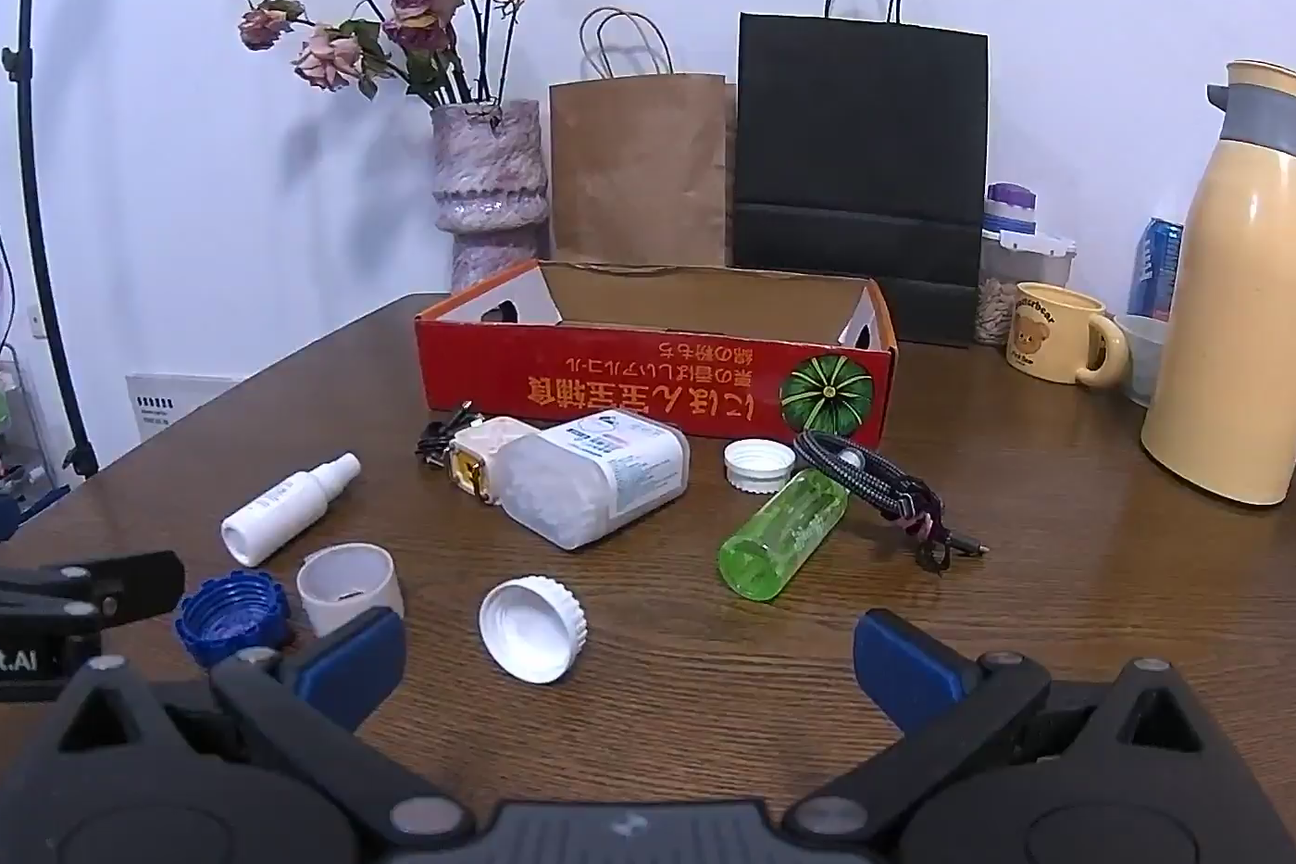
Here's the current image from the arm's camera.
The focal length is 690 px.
Q: Which is farther out, the small white cap seen at (535,629) or the red cardboard box seen at (725,353)?
A: My answer is the red cardboard box.
Q: 70 millimetres of clearance, enough for the green bottle seen at (777,541)?
A: Yes
Q: Let's figure out how wide the small white cap seen at (535,629) is. Measure in millimeters.
A: 42 millimetres, roughly.
